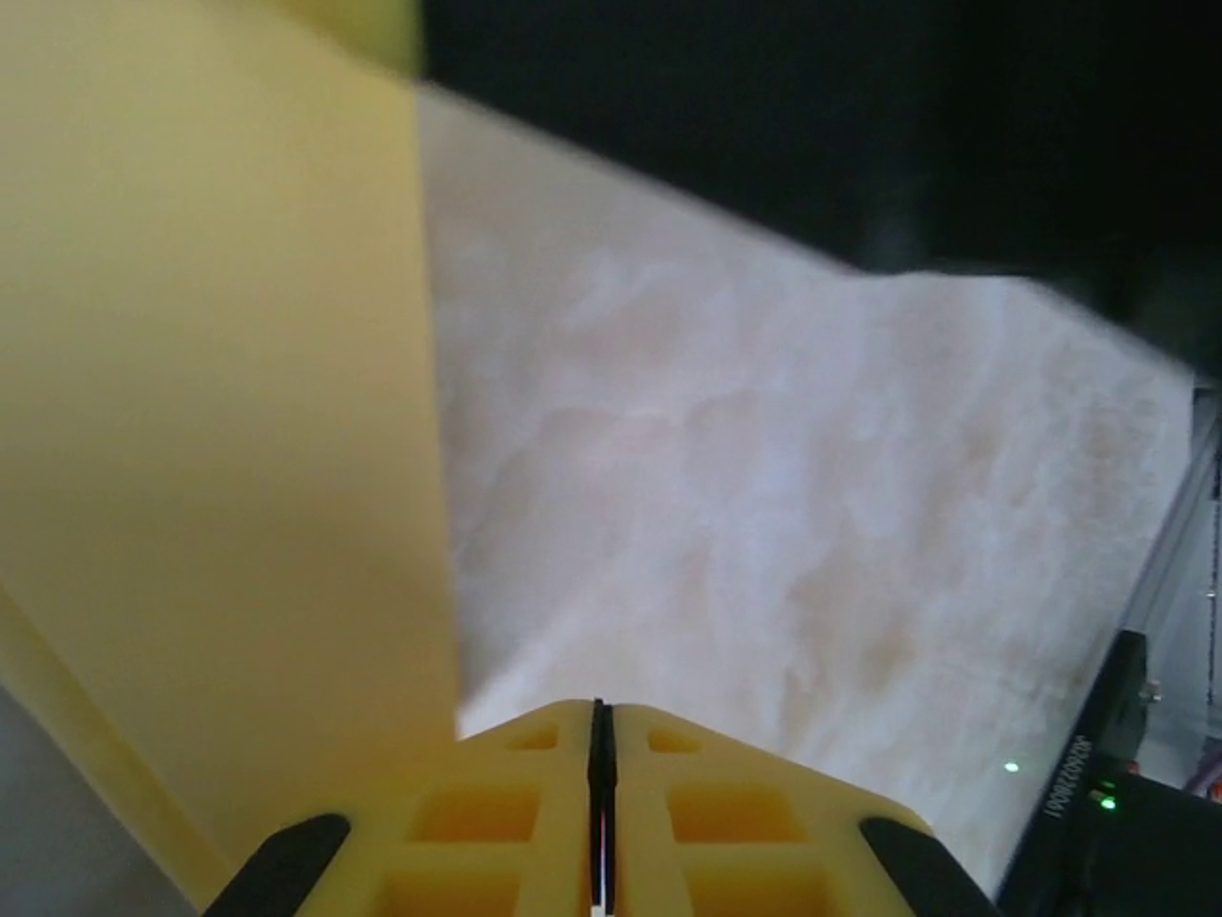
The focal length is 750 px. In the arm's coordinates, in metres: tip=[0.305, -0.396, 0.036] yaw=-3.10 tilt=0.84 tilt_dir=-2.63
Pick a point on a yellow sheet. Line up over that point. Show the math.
Yellow sheet: pixel (226, 639)
Going straight down, the gripper lands at: (514, 695)
Gap right in the image ≈ -0.037 m
Gap up in the image ≈ 0.018 m
Image right, in the arm's axes = (cos(yaw), sin(yaw)) = (cos(-3.10), sin(-3.10)) = (-0.999, -0.042)
Image up, in the arm's axes = (-sin(yaw), cos(yaw)) = (0.042, -0.999)
Move = gap right × image right + gap up × image up = -0.037 × (-0.999, -0.042) + 0.018 × (0.042, -0.999) = (0.038, -0.016) m
New position = tip + move = (0.305, -0.396) + (0.038, -0.016) = (0.343, -0.412) m
Length of the move = √(0.038² + (-0.016)²) = 0.041 m
Lined up before moving (within 0.02 m)? 0.041 ≥ 0.02, so no
